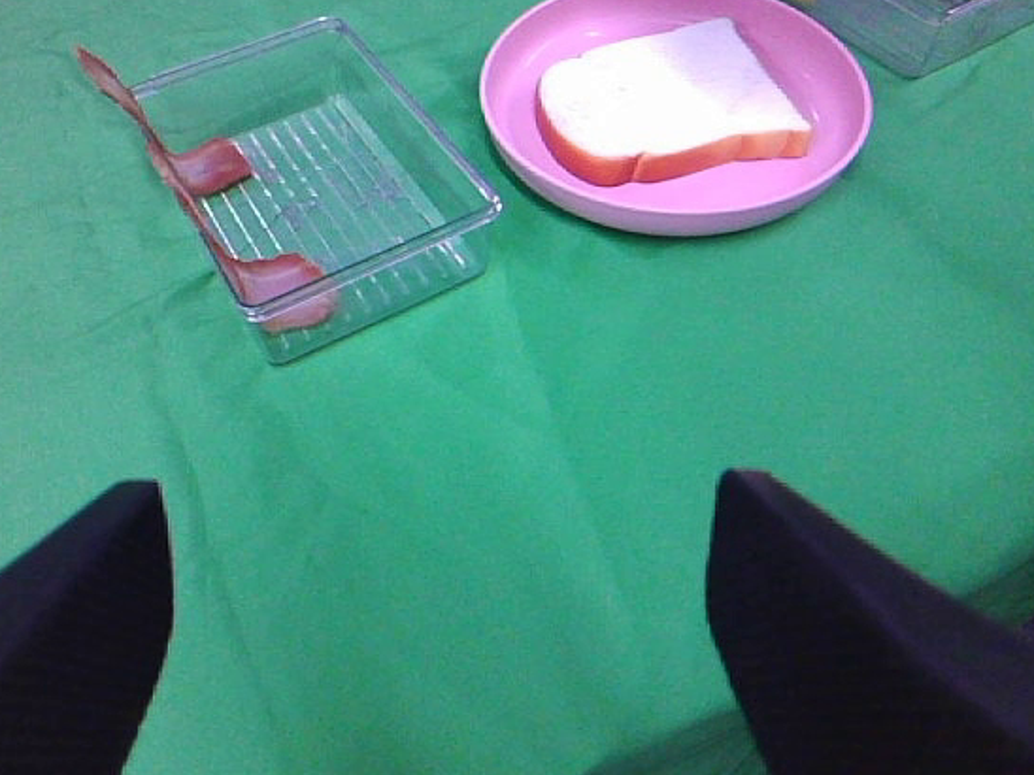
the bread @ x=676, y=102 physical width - 133 millimetres.
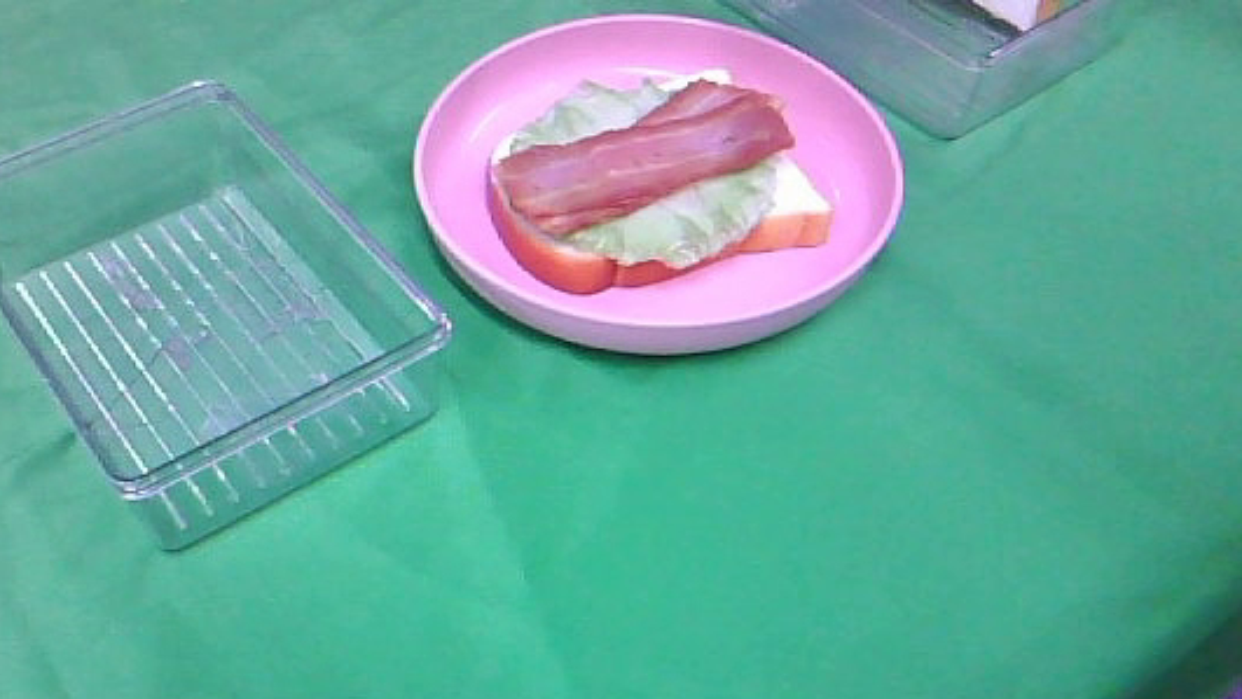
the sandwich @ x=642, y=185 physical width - 136 millimetres.
